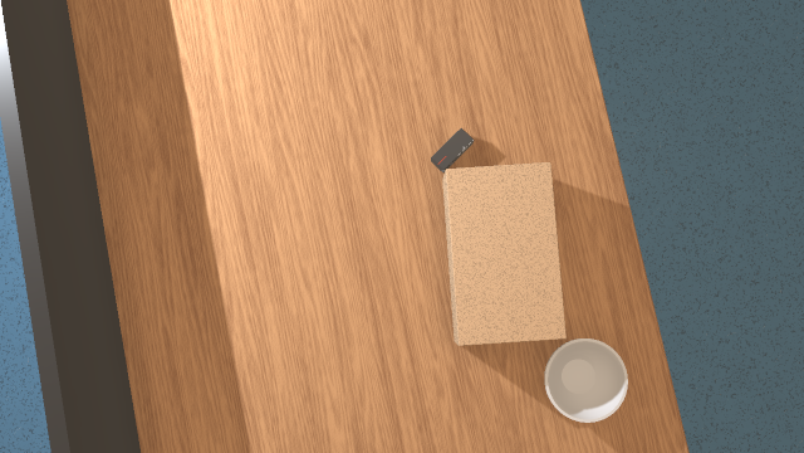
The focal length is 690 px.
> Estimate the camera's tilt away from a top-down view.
Approximately 6 deg
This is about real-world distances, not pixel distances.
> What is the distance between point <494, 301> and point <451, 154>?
Approximately 20.7 cm
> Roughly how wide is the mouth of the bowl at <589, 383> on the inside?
Approximately 9.7 cm
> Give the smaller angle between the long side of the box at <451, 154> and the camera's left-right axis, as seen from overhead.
Approximately 45 deg
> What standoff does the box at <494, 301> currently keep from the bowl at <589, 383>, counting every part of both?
Approximately 1.1 cm
